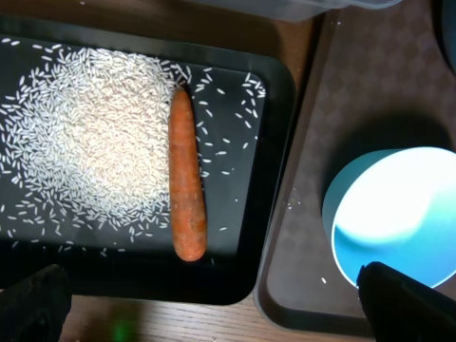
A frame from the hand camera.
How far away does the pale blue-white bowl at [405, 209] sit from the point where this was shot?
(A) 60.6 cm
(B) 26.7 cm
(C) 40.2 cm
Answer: B
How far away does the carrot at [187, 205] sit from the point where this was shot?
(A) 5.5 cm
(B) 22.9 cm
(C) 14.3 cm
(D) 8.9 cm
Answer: B
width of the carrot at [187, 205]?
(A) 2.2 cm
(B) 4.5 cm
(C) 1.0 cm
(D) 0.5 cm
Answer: A
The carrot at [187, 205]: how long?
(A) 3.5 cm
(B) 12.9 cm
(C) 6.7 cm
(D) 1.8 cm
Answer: B
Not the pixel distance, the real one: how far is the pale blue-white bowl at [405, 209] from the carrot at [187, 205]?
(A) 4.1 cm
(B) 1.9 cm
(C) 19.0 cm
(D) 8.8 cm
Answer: C
